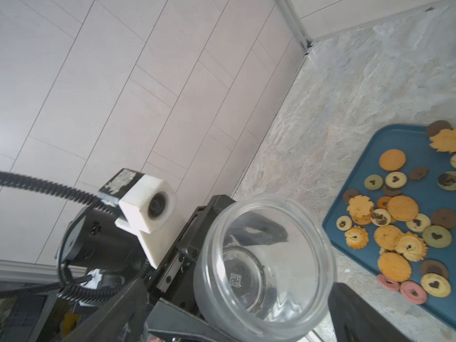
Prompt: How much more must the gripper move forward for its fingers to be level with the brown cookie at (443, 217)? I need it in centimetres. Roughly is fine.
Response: 19 cm ahead.

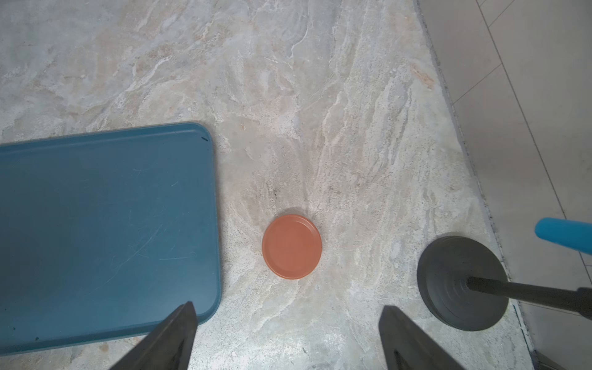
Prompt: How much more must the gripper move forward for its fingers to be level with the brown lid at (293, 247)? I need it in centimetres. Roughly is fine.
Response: 16 cm ahead.

